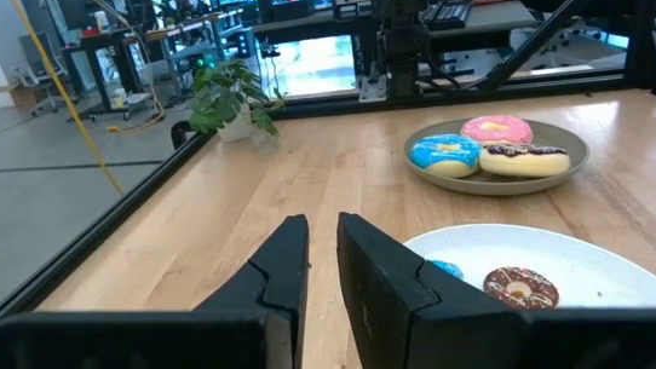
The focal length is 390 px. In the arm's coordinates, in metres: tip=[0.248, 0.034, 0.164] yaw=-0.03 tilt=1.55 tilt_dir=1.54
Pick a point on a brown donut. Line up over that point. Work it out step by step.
Brown donut: at (521, 286)
Spot straight below the gripper: below the image
Gap right in the image ≈ 0.134 m
Gap up in the image ≈ 0.126 m
Image right, in the arm's axes = (cos(yaw), sin(yaw)) = (cos(-0.03), sin(-0.03)) = (1.000, -0.030)
Image up, in the arm's axes = (-sin(yaw), cos(yaw)) = (0.030, 1.000)
Move = gap right × image right + gap up × image up = 0.134 × (1.000, -0.030) + 0.126 × (0.030, 1.000) = (0.138, 0.122) m
Target = tip + move = (0.248, 0.034) + (0.138, 0.122) = (0.386, 0.156) m
Length of the move = √(0.138² + 0.122²) = 0.184 m
Lined up to begin with (within 0.02 m)? 0.184 ≥ 0.02, so no
